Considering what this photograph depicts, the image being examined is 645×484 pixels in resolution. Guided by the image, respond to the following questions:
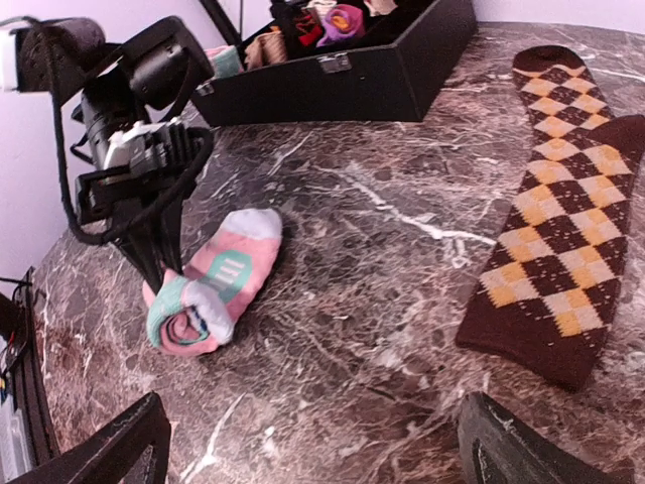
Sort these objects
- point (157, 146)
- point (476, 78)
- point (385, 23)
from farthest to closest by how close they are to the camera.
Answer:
point (385, 23) → point (476, 78) → point (157, 146)

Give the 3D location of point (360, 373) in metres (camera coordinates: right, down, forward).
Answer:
(0.025, 0.069, 0.172)

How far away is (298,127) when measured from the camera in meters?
0.371

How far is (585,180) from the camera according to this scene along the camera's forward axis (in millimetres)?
168

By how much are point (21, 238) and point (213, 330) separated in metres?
0.663

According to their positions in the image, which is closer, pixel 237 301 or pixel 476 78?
pixel 237 301

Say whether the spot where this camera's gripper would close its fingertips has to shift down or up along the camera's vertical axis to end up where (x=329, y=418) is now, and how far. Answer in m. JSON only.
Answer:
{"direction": "down", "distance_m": 0.038}

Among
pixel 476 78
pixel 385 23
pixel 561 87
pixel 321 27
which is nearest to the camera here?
pixel 561 87

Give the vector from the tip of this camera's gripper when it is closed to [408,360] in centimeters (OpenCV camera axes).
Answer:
(4.8, 0.8, 7.1)

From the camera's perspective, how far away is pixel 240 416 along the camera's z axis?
183 millimetres

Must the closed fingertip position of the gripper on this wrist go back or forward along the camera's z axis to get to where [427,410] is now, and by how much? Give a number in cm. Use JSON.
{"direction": "forward", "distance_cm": 5.0}

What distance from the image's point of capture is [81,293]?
0.372m

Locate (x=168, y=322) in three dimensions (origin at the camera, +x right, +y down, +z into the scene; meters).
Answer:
(-0.091, 0.050, 0.202)

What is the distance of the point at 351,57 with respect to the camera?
0.864ft

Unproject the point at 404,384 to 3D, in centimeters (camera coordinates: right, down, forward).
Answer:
(4.5, 7.0, 15.7)

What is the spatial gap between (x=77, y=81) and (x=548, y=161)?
347 millimetres

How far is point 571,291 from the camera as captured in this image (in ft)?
0.457

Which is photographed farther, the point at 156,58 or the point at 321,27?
the point at 321,27

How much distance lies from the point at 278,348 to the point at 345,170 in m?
0.155

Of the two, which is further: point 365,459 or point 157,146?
point 157,146

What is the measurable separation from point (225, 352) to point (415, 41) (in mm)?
287

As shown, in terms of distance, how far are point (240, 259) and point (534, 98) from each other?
10.87 inches

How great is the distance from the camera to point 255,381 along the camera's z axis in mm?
194

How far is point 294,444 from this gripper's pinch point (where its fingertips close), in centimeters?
8.6

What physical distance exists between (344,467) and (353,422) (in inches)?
0.92

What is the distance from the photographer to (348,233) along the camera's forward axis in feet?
0.782

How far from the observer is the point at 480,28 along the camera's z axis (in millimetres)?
363
